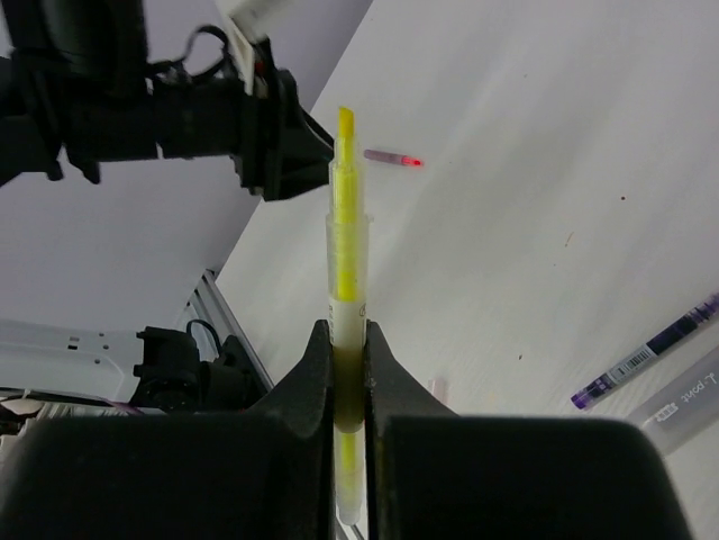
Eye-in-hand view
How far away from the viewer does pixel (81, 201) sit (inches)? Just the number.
26.3
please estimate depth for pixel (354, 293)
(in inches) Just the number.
4.3
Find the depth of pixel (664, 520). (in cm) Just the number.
3.0
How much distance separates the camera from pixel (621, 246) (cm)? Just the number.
30.4
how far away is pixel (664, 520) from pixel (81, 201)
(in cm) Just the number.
78.9
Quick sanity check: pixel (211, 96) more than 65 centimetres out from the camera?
nope
